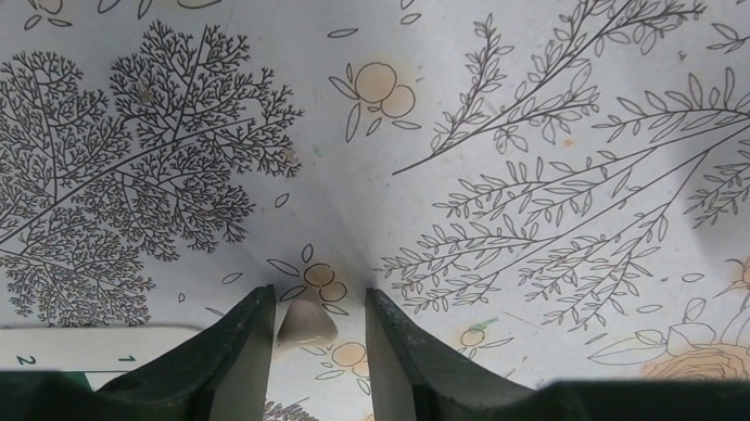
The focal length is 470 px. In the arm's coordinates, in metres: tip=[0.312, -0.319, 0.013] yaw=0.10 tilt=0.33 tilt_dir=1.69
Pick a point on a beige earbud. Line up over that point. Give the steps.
Beige earbud: pixel (307, 327)
Where the gripper would land: (317, 294)
Gap right in the picture ≈ -0.003 m
Gap up in the picture ≈ -0.011 m
Picture right, in the arm's axes = (cos(yaw), sin(yaw)) = (cos(0.10), sin(0.10)) = (0.995, 0.100)
Picture up, in the arm's axes = (-sin(yaw), cos(yaw)) = (-0.100, 0.995)
Move = gap right · picture right + gap up · picture up = -0.003 · (0.995, 0.100) + (-0.011) · (-0.100, 0.995) = (-0.002, -0.011) m
Goal = tip + move = (0.312, -0.319) + (-0.002, -0.011) = (0.310, -0.330) m
Distance to move = √((-0.002)² + (-0.011)²) = 0.011 m
Lined up before the move (within 0.02 m)? 0.011 < 0.02, so yes
